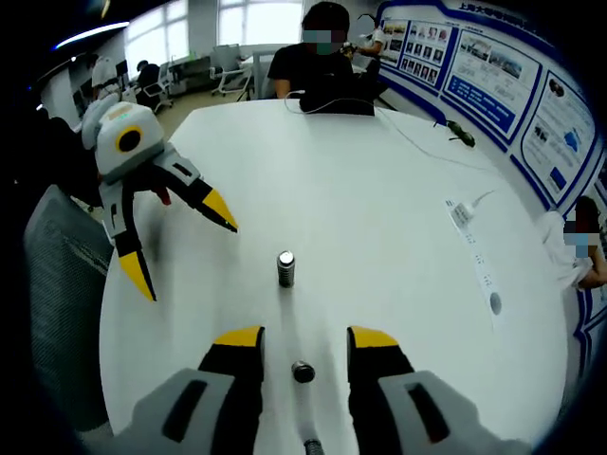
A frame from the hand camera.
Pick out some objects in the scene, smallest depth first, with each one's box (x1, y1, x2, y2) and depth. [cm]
1. metal bolt: [291, 360, 315, 383]; 11.2 cm
2. metal bolt: [277, 250, 295, 287]; 15.9 cm
3. black laptop: [300, 74, 377, 116]; 44.1 cm
4. dark green object: [447, 120, 475, 148]; 58.6 cm
5. gray mesh chair: [252, 50, 276, 100]; 81.9 cm

